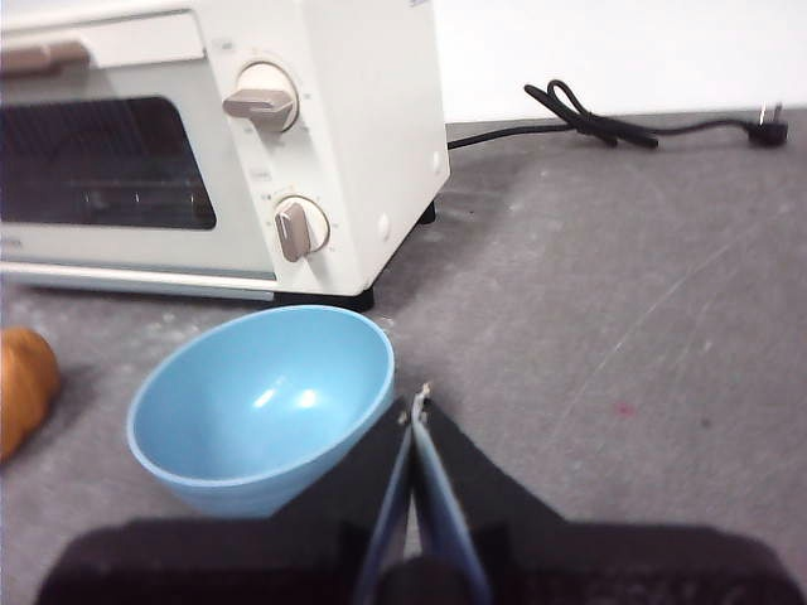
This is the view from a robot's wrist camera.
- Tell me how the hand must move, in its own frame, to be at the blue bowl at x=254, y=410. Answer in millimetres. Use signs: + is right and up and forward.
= [-88, -98, 156]
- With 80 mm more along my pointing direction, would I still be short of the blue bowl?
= Yes
